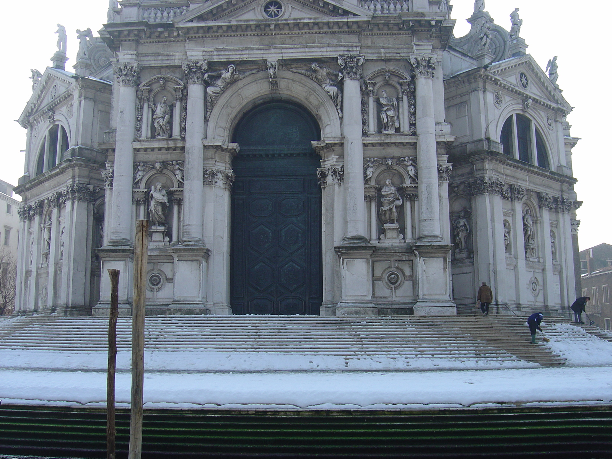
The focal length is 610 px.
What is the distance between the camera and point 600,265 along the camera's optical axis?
2820 inches

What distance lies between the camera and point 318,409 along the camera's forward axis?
10234 millimetres

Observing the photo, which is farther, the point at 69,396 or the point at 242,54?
the point at 242,54

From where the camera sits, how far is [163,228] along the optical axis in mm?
24156

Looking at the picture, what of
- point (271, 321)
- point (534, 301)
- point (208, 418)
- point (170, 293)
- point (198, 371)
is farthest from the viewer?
point (534, 301)

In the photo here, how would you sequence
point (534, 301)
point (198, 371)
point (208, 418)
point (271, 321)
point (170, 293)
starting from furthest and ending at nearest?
point (534, 301), point (170, 293), point (271, 321), point (198, 371), point (208, 418)

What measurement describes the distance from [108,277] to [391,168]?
11.6 m

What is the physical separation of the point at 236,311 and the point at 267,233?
3.39 metres

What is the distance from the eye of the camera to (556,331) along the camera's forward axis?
21.2 m

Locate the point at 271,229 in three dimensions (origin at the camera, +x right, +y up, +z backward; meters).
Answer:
(-1.43, 0.01, -24.95)

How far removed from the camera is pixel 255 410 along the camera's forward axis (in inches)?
404

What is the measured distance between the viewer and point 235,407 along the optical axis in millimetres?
10430

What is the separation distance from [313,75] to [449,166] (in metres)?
6.59

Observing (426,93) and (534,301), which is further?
(534,301)

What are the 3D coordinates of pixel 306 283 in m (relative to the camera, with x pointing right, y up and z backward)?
(0.01, -2.14, -24.30)

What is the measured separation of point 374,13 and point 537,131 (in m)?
13.0

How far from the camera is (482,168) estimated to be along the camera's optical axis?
1127 inches

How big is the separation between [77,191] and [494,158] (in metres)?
20.0

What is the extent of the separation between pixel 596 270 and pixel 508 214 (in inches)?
1847

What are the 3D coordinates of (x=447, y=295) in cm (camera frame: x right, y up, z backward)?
(514, -241, -2216)

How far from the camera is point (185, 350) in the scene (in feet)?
58.6

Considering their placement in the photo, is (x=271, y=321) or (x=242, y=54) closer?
(x=271, y=321)

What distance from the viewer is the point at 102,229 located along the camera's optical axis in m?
30.0
